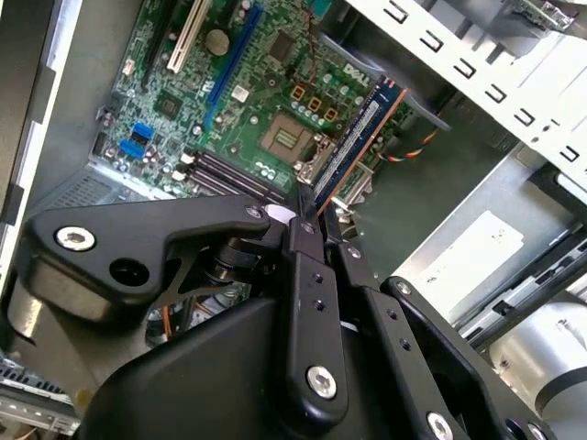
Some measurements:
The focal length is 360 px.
(1) Now determine: the spot at (306, 55) or the spot at (124, 183), which is farther from the camera?
[A] the spot at (124, 183)
[B] the spot at (306, 55)
Solution: A
(2) how far is it the spot at (511, 260) to the spot at (371, 290)
[A] 205 mm
[B] 121 mm
[C] 588 mm
[D] 347 mm
Solution: A
(3) The spot at (371, 290) — depth?
[A] 100 mm
[B] 47 mm
Solution: A
(4) In three-dimensional space, how far apart are the spot at (232, 153) and the spot at (306, 55)?
[A] 170 mm
[B] 116 mm
[C] 250 mm
[D] 368 mm
Solution: B
(5) Using depth, how far is the spot at (429, 102) from the spot at (299, 369)?
[A] 184 mm
[B] 62 mm
[C] 36 mm
[D] 107 mm
Solution: A
(6) How far is the spot at (232, 153) from where the picture was taken?
[A] 363 mm
[B] 720 mm
Solution: A
